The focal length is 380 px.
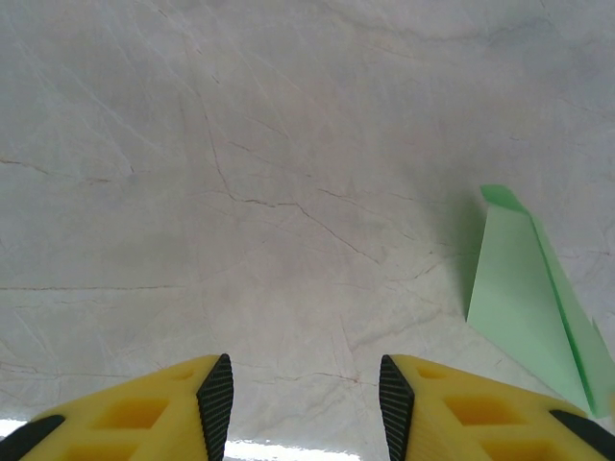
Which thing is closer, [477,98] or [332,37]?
[332,37]

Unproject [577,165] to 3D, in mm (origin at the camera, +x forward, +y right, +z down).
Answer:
(288, 212, -51)

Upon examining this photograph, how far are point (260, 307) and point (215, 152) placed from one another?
0.08m

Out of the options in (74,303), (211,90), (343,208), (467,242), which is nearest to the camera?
(74,303)

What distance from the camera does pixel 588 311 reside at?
0.28 metres

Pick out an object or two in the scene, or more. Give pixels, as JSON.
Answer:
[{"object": "plane", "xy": [527, 303]}]

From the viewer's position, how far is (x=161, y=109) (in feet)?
0.60

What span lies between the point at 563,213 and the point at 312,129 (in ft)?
0.68

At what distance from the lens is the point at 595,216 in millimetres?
292

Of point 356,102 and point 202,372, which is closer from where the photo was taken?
point 202,372

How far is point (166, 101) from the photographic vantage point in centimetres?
18.3

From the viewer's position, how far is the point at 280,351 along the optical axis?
7.69 inches

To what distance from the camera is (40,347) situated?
15.8 cm

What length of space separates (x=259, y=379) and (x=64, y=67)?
17.3cm

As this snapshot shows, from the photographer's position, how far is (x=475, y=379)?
0.07 meters

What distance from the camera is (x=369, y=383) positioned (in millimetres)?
213

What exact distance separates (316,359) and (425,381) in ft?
0.45

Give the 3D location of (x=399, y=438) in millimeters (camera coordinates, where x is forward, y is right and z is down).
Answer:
(78, 20, 43)
